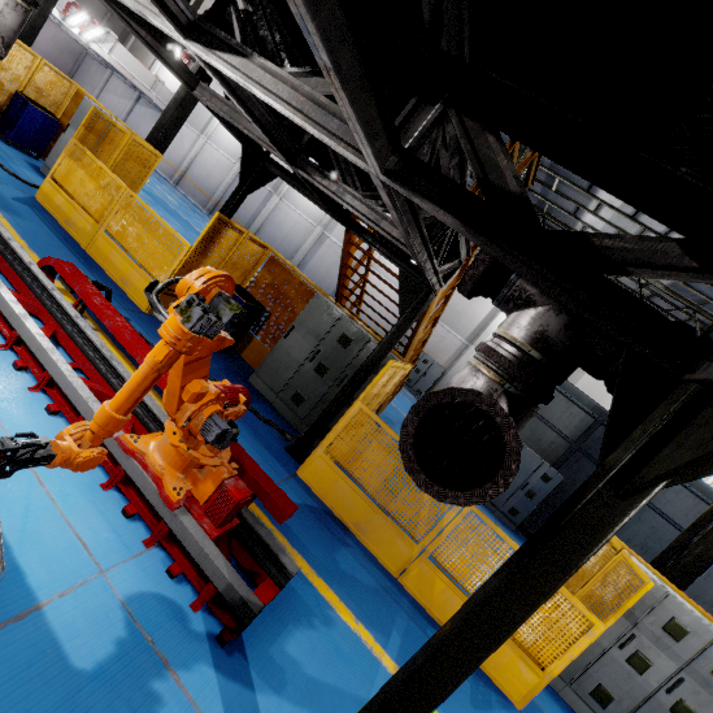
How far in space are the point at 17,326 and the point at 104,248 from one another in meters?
4.25

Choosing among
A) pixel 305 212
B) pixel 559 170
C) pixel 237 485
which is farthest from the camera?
pixel 305 212

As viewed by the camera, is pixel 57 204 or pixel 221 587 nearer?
pixel 221 587

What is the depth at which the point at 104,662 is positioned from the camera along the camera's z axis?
8.37 ft

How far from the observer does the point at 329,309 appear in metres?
7.66

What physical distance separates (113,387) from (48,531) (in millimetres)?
1778

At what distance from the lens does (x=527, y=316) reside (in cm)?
246

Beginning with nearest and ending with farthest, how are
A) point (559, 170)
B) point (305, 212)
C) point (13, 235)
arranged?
1. point (13, 235)
2. point (559, 170)
3. point (305, 212)

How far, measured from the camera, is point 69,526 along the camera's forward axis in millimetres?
3088

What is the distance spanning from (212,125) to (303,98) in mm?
31489

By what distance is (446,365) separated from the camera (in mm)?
23704

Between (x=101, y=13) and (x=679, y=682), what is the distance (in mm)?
48930

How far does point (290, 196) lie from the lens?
1061 inches

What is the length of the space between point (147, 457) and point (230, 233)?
5.21 metres

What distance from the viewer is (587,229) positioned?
578 inches

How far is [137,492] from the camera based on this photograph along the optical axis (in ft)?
12.0

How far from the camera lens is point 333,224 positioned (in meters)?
26.0

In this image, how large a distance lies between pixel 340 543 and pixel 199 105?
110 feet

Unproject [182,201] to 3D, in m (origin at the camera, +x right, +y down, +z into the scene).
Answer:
(-10.81, -9.60, 24.88)

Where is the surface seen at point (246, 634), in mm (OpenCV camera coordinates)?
(-918, 2281, 3442)

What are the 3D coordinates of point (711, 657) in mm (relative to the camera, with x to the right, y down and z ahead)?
(4701, 3999, 5933)

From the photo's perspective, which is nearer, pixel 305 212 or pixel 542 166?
pixel 542 166

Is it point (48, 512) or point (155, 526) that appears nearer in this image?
point (48, 512)
